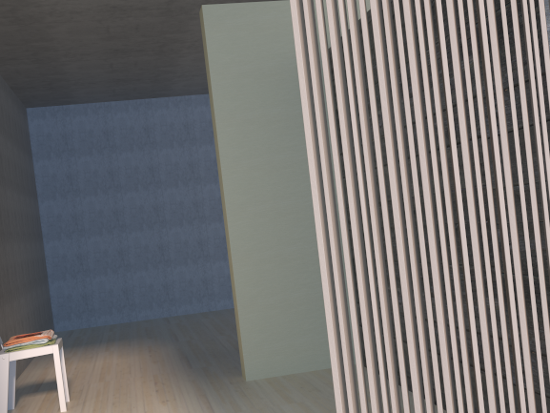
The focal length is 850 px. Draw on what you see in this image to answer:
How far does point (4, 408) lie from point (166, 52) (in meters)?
4.09

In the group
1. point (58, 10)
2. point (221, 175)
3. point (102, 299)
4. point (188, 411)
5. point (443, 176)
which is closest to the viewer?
point (443, 176)

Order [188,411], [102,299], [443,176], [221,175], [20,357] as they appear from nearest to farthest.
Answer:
[443,176] → [188,411] → [20,357] → [221,175] → [102,299]

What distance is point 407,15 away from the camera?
2208 mm

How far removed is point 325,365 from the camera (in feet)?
18.8

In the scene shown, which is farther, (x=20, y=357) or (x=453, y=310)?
(x=20, y=357)

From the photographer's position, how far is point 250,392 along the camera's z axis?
524cm

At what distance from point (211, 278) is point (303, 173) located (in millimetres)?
5347

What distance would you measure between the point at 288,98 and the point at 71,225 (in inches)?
221

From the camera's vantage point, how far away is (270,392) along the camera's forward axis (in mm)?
5163

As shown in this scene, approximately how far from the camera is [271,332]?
5.68m

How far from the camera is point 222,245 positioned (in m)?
10.9

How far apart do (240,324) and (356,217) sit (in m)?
3.59

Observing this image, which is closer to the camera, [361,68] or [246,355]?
[361,68]

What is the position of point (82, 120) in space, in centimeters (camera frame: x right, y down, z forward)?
(-238, -105, 1070)

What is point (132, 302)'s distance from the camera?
10.7 m

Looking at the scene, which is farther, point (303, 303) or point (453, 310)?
point (303, 303)

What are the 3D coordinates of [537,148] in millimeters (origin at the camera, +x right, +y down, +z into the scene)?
(711, -158, 2271)

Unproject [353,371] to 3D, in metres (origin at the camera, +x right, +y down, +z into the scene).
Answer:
(0.20, 0.43, 2.18)

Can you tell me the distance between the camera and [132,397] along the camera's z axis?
556cm

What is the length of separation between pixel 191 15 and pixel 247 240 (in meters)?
2.23

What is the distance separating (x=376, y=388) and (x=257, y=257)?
11.6 feet

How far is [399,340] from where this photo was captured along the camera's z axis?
7.12ft
